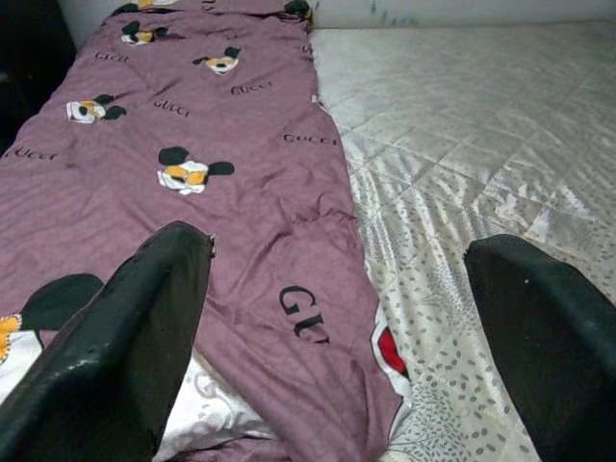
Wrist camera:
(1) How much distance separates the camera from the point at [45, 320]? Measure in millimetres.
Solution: Depth: 470 mm.
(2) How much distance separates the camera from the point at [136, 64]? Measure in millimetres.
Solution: Depth: 994 mm.
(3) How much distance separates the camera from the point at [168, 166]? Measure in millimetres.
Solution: Depth: 694 mm.
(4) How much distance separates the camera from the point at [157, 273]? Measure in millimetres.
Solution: Depth: 72 mm.
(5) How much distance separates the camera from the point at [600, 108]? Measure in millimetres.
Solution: Depth: 897 mm.
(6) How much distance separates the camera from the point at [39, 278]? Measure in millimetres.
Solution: Depth: 523 mm.
